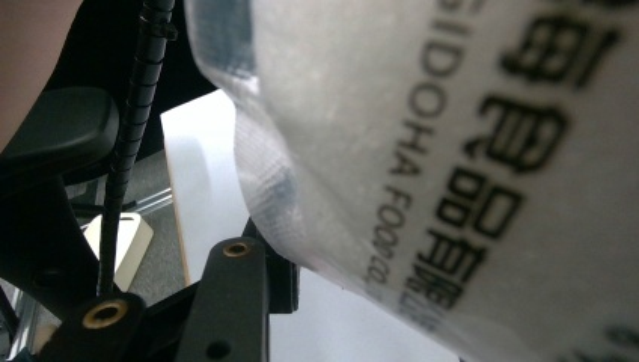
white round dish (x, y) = White round dish not found
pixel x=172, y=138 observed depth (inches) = 13
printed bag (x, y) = x=469, y=168
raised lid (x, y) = No raised lid in view
